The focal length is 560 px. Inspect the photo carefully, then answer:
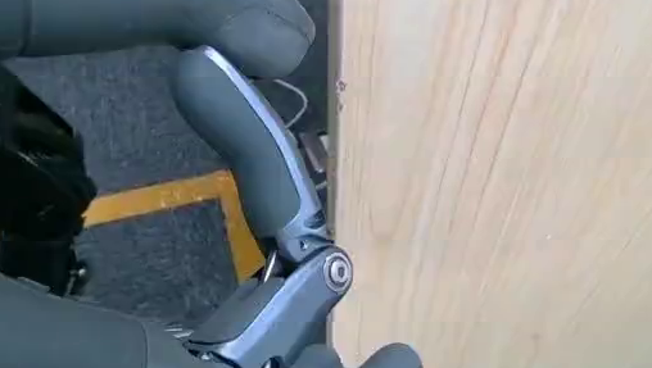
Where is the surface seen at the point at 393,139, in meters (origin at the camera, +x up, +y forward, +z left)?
(0.020, 0.257, -0.031)

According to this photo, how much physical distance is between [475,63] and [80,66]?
1.342m

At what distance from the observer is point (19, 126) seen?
1.382 feet

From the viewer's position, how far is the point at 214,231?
1.036 metres

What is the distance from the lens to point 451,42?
22.6 centimetres

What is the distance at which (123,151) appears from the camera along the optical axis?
1.174 metres

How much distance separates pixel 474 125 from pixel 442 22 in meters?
0.064

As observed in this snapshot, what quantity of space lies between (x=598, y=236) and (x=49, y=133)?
0.427 metres

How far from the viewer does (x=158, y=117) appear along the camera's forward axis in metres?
1.257

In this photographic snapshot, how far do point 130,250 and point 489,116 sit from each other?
2.833ft

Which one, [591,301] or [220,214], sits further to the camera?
[220,214]

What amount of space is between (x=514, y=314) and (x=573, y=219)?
11.5 centimetres

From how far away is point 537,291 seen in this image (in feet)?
1.362

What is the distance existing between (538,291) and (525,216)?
0.361 feet

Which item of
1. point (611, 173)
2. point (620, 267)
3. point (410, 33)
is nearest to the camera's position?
point (410, 33)

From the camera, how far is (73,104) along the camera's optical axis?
1.271 meters

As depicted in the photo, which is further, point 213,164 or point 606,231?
point 213,164

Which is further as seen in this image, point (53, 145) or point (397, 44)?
point (53, 145)

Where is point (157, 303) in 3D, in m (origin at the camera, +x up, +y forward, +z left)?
(-0.201, 0.922, 0.284)

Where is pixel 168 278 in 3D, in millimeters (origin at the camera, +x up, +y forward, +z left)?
(-166, 958, 274)

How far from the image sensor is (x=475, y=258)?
1.166 feet

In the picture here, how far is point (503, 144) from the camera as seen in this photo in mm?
281

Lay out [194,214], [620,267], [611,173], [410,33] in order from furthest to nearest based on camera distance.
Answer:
1. [194,214]
2. [620,267]
3. [611,173]
4. [410,33]
